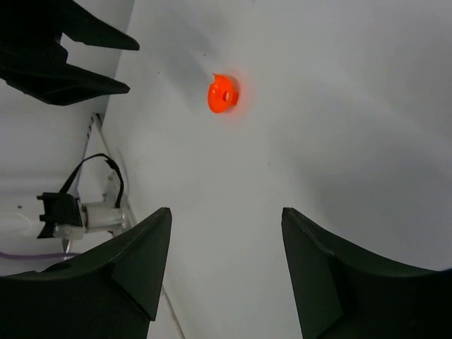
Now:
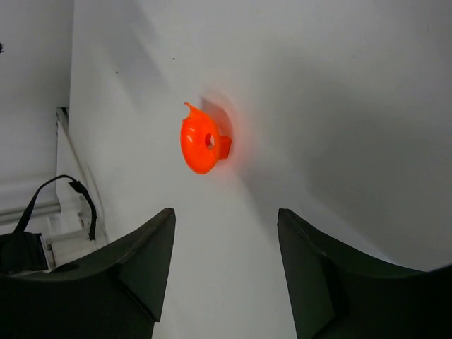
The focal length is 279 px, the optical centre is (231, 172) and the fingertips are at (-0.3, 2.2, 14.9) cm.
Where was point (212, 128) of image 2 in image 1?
[229, 87]
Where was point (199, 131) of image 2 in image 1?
[220, 89]
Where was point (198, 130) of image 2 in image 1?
[220, 88]
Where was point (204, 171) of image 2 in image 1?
[221, 111]
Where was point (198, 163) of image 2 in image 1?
[216, 106]
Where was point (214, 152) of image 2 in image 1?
[227, 102]
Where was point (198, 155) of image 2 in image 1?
[217, 102]
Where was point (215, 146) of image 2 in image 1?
[229, 98]
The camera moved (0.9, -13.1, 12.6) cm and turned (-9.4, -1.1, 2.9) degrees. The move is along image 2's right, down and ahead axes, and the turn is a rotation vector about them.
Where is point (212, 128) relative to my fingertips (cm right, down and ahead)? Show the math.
Same point in image 1: (229, 87)
Lens distortion: small
Without the rotation = (229, 87) rotated by (9.4, 1.1, -2.9) degrees = (229, 34)
Shift in y = 34 - 128 = -94 px
Pixels from centre = 34 - 172 = -138 px
Depth = (focal length × move down - pixels from centre × move ahead) / shift = (279 × (-13.1) - (-138) × 12.6) / (-94) = (-3654.9 - (-1738.8)) / (-94) = -1916.1 / (-94) = 20.4 cm
Right of the camera = (x - centre x) × depth / focal length = (212 - 231) × 20.4 / 279 = -1.4 cm
Down from the camera = (y - centre y) × depth / focal length = (128 - 172) × 20.4 / 279 = -3.2 cm
From the fingertips = (right, down, depth) - fingertips = (-1.4, -3.2, 20.4) - (-0.3, 2.2, 14.9) = (-1.1, -5.4, 5.5) cm
Would closing now pinch that exact spot? no
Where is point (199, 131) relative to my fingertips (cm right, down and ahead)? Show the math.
Same point in image 1: (220, 89)
Lens distortion: small
Without the rotation = (220, 89) rotated by (9.4, 1.1, -2.9) degrees = (219, 37)
Shift in y = 37 - 131 = -94 px
Pixels from centre = 37 - 172 = -135 px
Depth = (focal length × move down - pixels from centre × move ahead) / shift = (279 × (-13.1) - (-135) × 12.6) / (-94) = (-3654.9 - (-1701)) / (-94) = -1953.9 / (-94) = 20.8 cm
Right of the camera = (x - centre x) × depth / focal length = (199 - 231) × 20.8 / 279 = -2.4 cm
Down from the camera = (y - centre y) × depth / focal length = (131 - 172) × 20.8 / 279 = -3.1 cm
From the fingertips = (right, down, depth) - fingertips = (-2.4, -3.1, 20.8) - (-0.3, 2.2, 14.9) = (-2.1, -5.3, 5.9) cm
Would closing now pinch that exact spot? no
